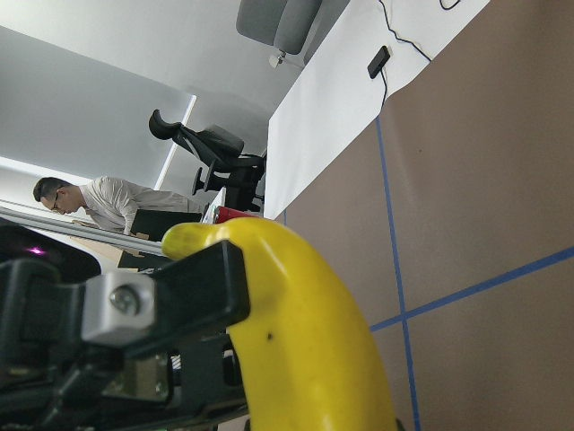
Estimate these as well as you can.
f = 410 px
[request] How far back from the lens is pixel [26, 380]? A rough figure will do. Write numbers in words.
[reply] four inches
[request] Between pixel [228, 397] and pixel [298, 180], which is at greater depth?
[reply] pixel [298, 180]
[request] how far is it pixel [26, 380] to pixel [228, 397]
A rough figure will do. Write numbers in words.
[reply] four inches
